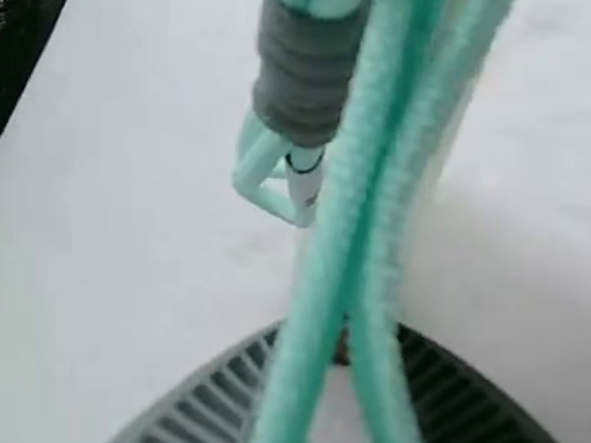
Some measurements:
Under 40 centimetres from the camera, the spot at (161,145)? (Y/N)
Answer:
Y
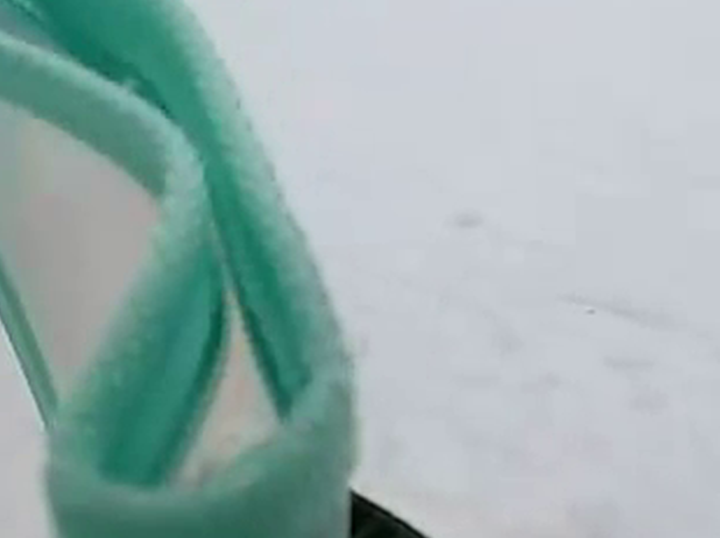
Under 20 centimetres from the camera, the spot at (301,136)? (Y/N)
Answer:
N
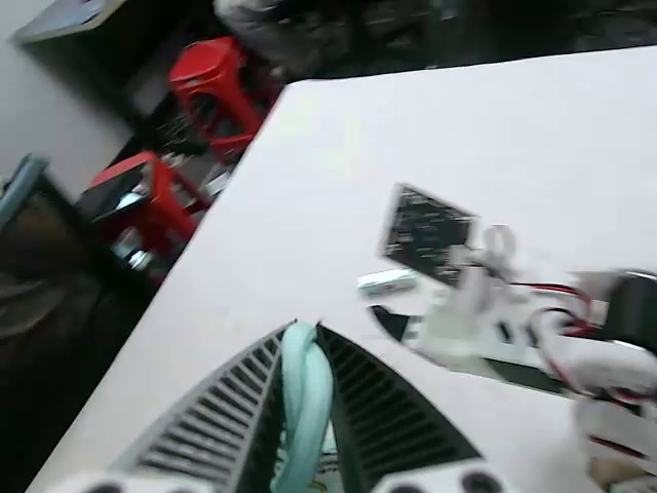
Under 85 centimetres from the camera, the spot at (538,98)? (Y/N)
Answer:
Y
